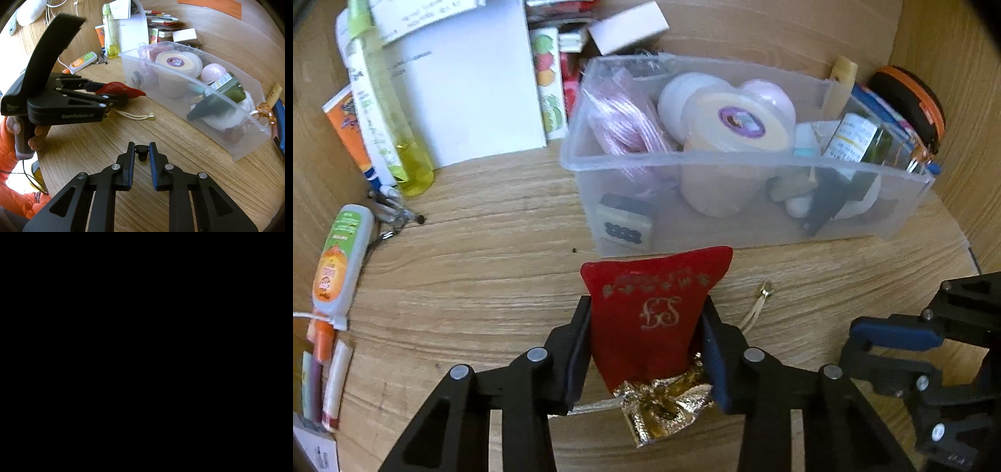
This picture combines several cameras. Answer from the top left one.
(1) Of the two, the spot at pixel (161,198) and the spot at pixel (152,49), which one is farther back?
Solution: The spot at pixel (152,49) is deeper.
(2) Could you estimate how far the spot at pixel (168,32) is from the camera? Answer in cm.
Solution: I'd estimate 23.0 cm.
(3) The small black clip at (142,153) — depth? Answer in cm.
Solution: I'd estimate 11.8 cm.
